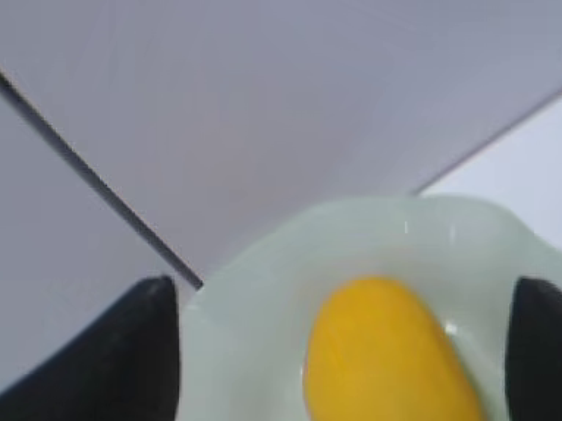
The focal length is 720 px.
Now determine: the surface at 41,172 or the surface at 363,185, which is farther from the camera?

the surface at 363,185

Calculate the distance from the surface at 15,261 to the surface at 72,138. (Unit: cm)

approx. 5.9cm

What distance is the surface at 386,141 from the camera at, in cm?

approx. 36.9cm

